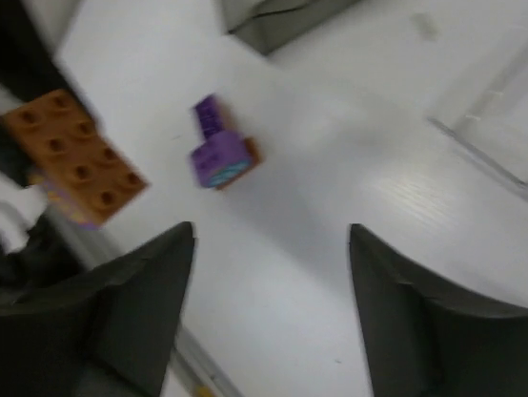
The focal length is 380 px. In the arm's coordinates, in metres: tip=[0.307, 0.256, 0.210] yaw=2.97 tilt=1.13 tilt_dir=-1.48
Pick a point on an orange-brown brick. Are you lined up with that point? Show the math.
Orange-brown brick: pixel (50, 127)
Where the gripper would land if lowered straight down: (389, 242)
Gap right in the picture ≈ -0.095 m
Gap up in the picture ≈ 0.047 m
Picture right, in the arm's axes = (cos(yaw), sin(yaw)) = (cos(2.97), sin(2.97)) = (-0.985, 0.171)
Picture up, in the arm's axes = (-sin(yaw), cos(yaw)) = (-0.171, -0.985)
Move = gap right * picture right + gap up * picture up = -0.095 * (-0.985, 0.171) + 0.047 * (-0.171, -0.985) = (0.086, -0.063) m
New position = tip + move = (0.307, 0.256) + (0.086, -0.063) = (0.393, 0.193) m
Distance to move = sqrt(0.086^2 + (-0.063)^2) = 0.107 m
Lined up (within 0.02 m)? 0.107 >= 0.02, so no
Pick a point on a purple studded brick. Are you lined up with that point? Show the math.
Purple studded brick: pixel (224, 149)
Where the gripper would land if lowered straight down: (389, 242)
Gap right in the picture ≈ -0.141 m
Gap up in the picture ≈ 0.089 m
Picture right, in the arm's axes = (cos(yaw), sin(yaw)) = (cos(2.97), sin(2.97)) = (-0.985, 0.171)
Picture up, in the arm's axes = (-sin(yaw), cos(yaw)) = (-0.171, -0.985)
Move = gap right * picture right + gap up * picture up = -0.141 * (-0.985, 0.171) + 0.089 * (-0.171, -0.985) = (0.124, -0.112) m
New position = tip + move = (0.307, 0.256) + (0.124, -0.112) = (0.431, 0.144) m
Distance to move = sqrt(0.124^2 + (-0.112)^2) = 0.167 m
Lined up (within 0.02 m)? 0.167 >= 0.02, so no
